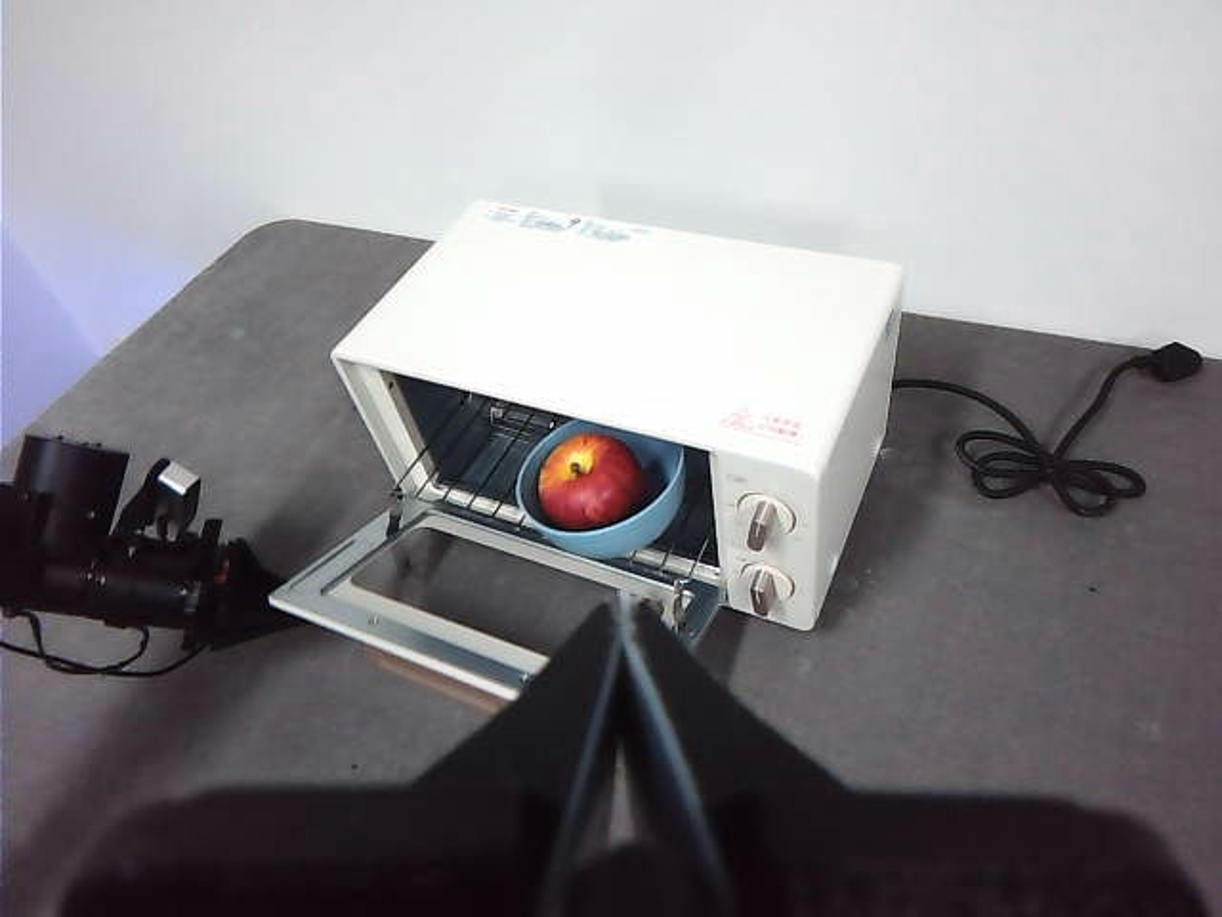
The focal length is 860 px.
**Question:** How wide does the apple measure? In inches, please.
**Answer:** Approx. 3 in.

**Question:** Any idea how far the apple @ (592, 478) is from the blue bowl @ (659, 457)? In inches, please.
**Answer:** Approx. 2 in.

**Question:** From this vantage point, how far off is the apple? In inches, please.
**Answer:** Approx. 23 in.

